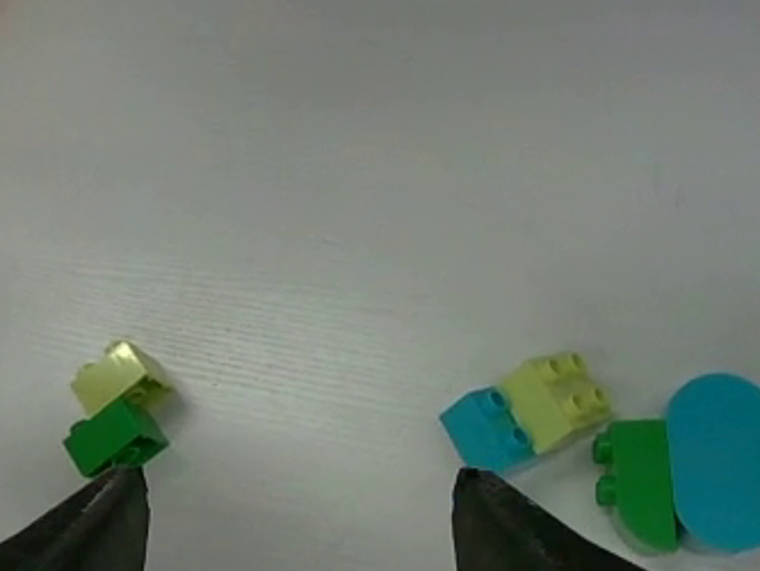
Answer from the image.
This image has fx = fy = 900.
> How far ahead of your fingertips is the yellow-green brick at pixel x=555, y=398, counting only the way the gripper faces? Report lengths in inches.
5.0 in in the pointing direction.
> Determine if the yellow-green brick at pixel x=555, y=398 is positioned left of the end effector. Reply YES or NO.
NO
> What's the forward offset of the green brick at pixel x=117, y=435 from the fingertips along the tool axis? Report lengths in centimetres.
13.9 cm more.
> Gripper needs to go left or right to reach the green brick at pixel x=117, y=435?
left
